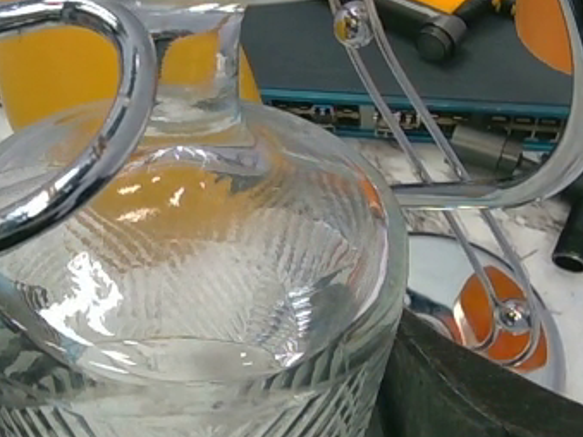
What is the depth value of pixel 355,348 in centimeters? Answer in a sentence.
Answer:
Pixel 355,348 sits about 8.9 centimetres away.
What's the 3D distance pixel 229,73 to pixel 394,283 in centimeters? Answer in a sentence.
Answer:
It comes to 3.6 centimetres.
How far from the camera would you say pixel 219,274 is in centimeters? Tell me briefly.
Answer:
About 8.3 centimetres from the camera.
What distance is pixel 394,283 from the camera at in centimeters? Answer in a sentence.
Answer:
It's 9.5 centimetres away.
